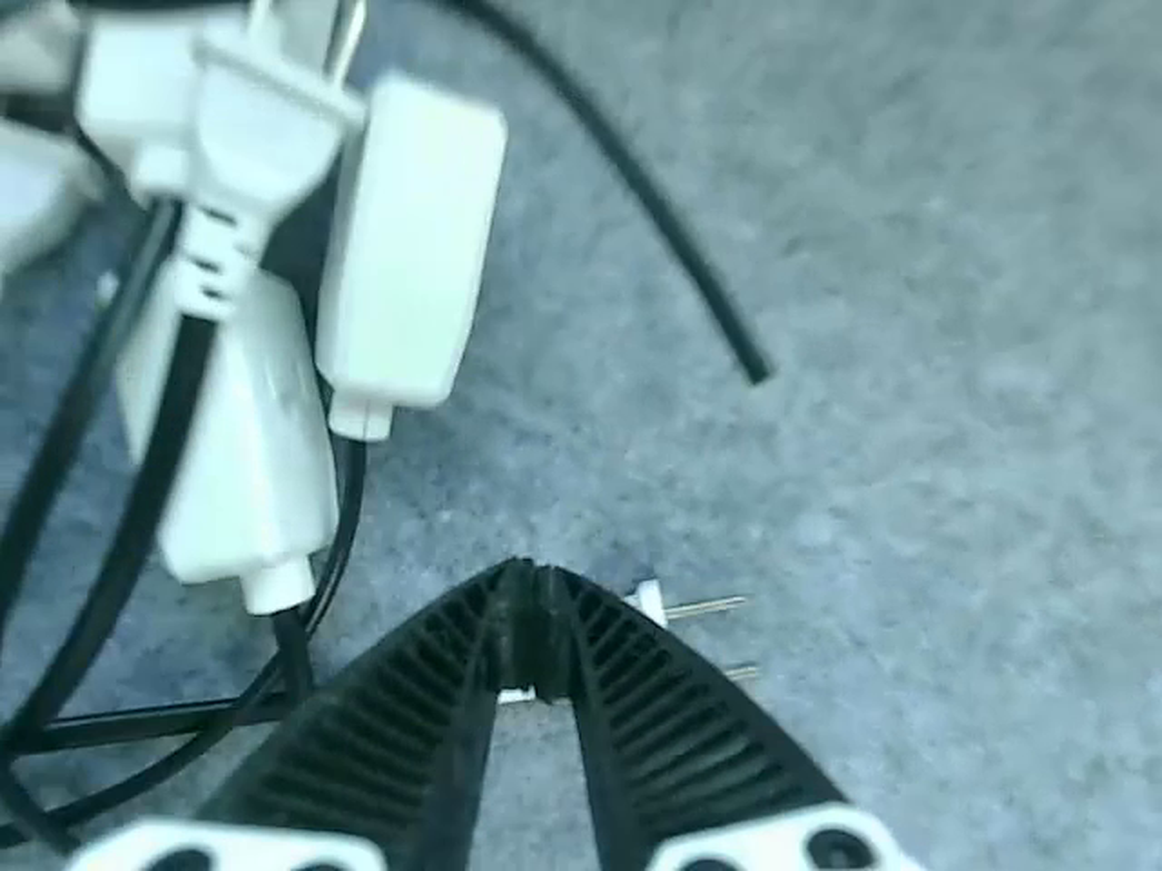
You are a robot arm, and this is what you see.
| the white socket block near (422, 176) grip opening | 2.4 cm |
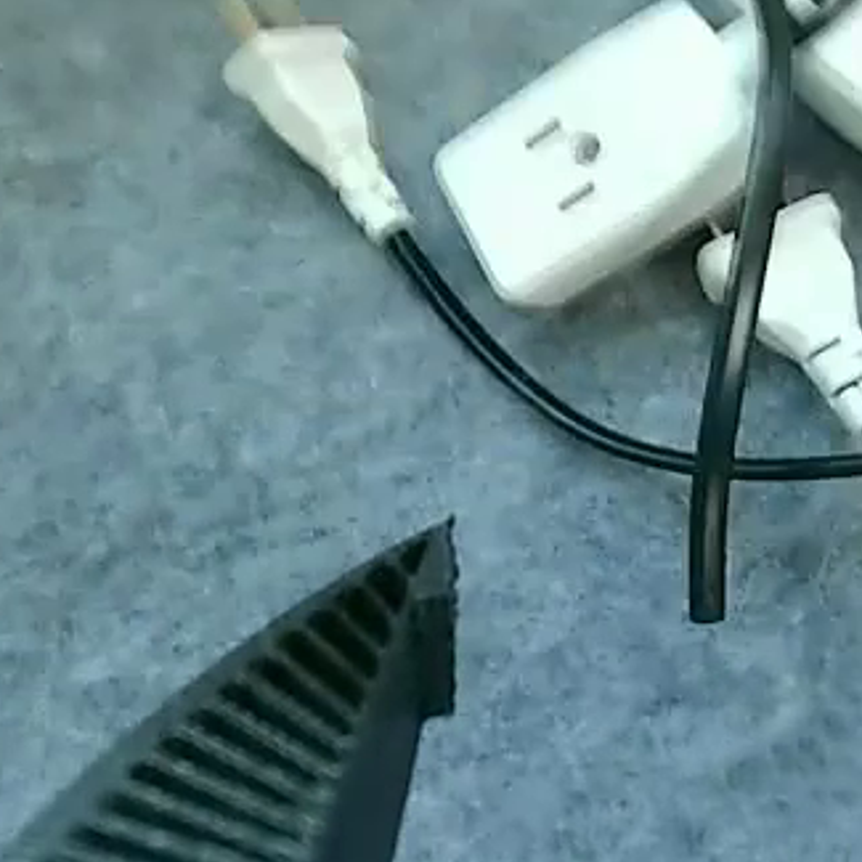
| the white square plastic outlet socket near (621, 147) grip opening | 5.6 cm |
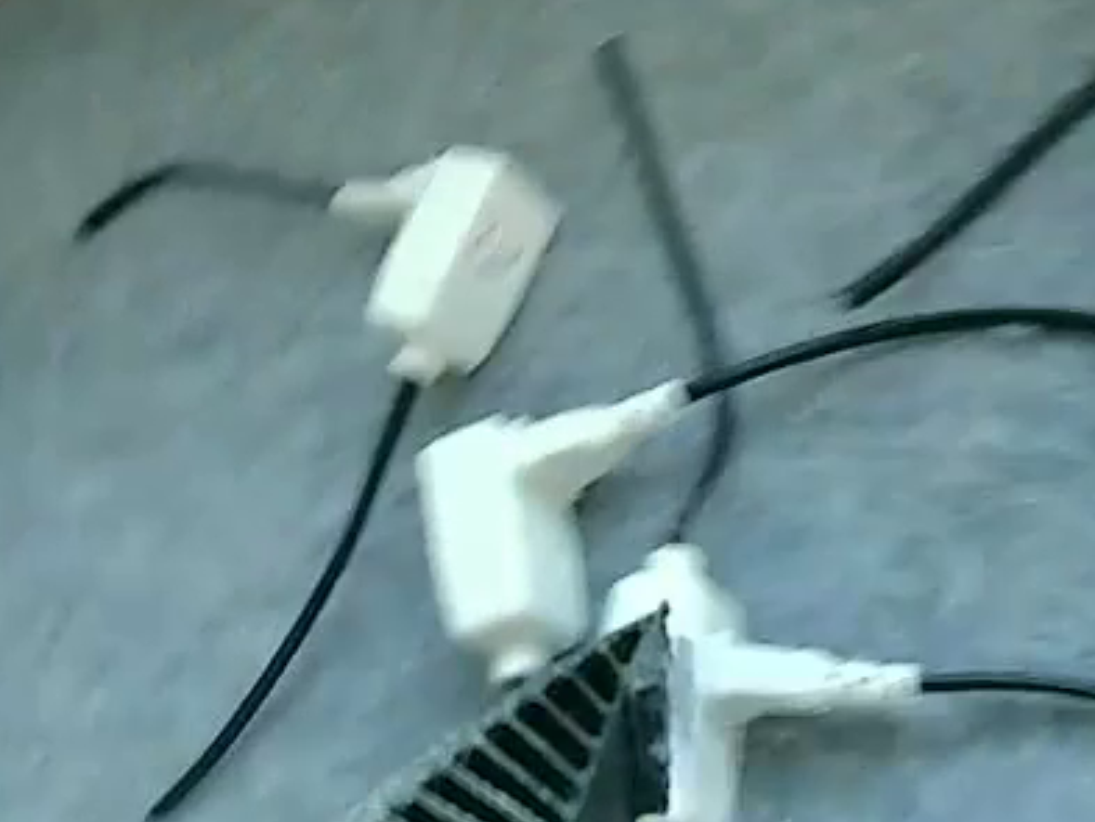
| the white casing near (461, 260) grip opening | 3.4 cm |
